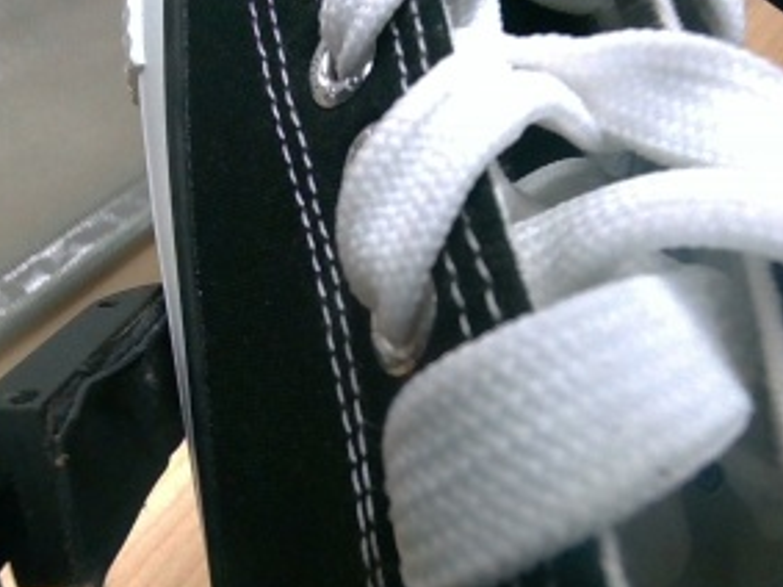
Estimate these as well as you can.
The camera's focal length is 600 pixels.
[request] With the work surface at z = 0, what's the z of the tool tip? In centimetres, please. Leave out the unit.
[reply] 14.6
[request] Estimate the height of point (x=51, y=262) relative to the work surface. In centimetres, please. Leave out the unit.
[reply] 0.0
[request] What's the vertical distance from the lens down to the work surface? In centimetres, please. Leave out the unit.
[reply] 24.1
